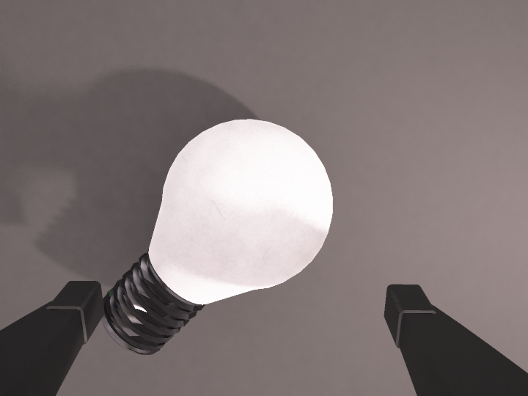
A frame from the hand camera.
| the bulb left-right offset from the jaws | Left by 0.4 cm |
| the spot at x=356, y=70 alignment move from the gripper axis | Right by 3.6 cm, up by 6.2 cm |
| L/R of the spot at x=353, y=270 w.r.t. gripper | Right |
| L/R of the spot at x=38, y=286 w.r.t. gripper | Left |
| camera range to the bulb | 11.4 cm |
